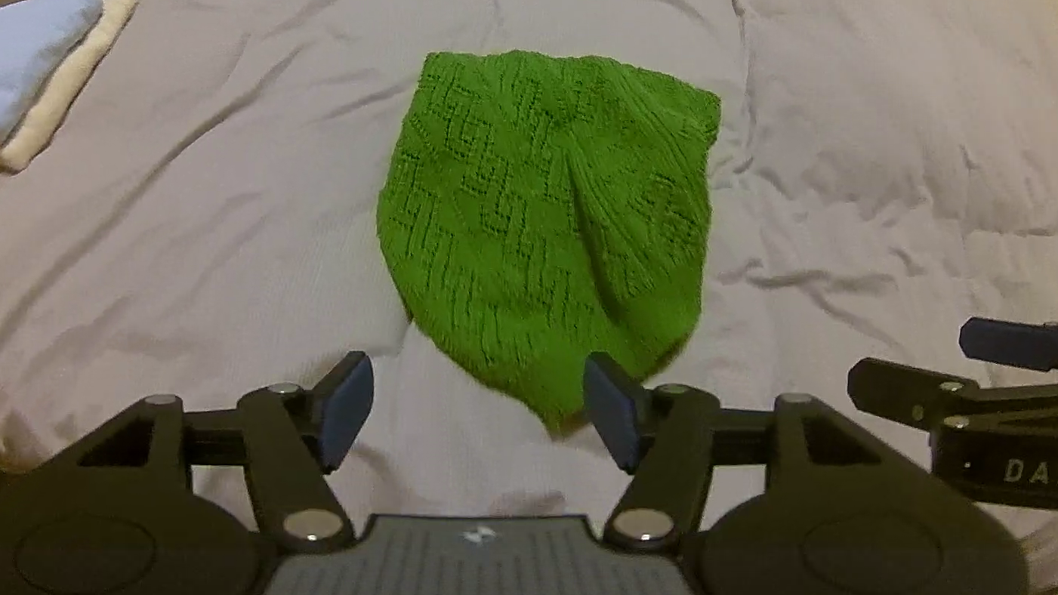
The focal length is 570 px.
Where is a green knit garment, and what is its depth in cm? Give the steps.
Pixel: (550, 214)
Edge pixels: (376, 223), (705, 258)
Size in pixels = sqrt((705 - 376)^2 + (258 - 223)^2) = 331 px
Physical size ≈ 29.3 cm
Depth = focal length * physical size / size in pixels = 570 * 29.3 / 331 = 50.5 cm
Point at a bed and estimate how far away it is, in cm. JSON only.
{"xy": [263, 199], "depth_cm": 52.3}
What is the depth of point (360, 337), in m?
0.461
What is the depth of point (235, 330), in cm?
45.7
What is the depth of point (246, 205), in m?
0.518
